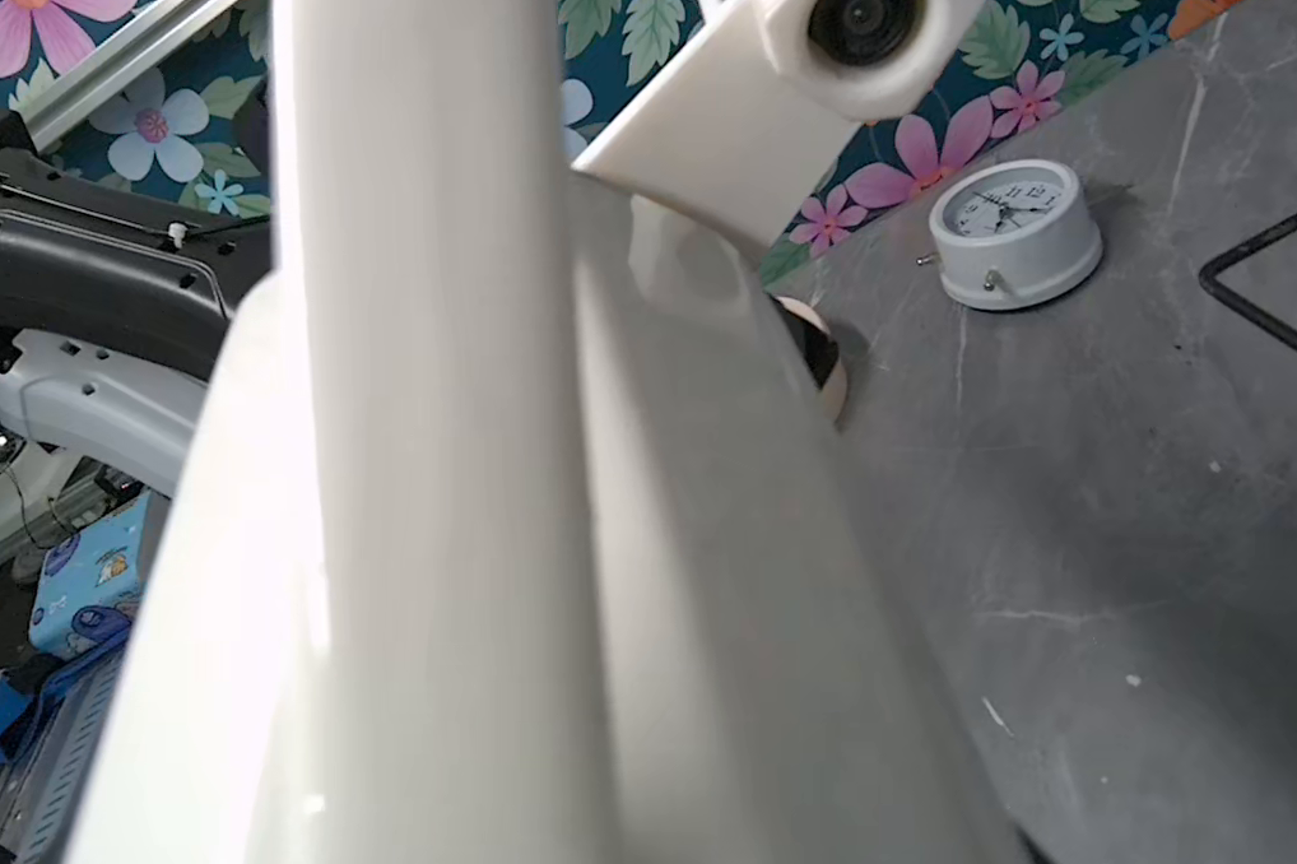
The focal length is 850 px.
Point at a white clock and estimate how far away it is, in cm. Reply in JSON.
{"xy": [1013, 226], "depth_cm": 50.3}
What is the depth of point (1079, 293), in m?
0.49
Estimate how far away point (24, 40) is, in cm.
62.3
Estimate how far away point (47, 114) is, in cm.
61.9
